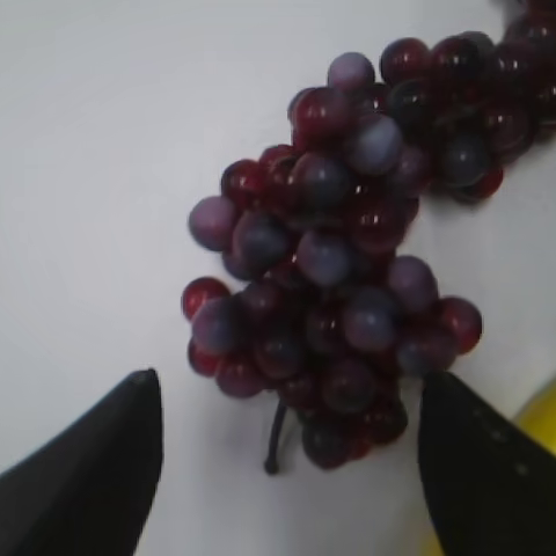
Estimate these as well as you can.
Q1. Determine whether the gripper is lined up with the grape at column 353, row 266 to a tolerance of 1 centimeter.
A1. nope

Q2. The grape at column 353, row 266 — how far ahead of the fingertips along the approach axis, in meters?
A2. 0.060 meters in the pointing direction.

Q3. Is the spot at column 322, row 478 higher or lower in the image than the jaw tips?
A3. The spot at column 322, row 478 is lower in the image.

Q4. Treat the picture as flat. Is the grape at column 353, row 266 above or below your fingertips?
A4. The grape at column 353, row 266 appears above the fingertips in the picture.

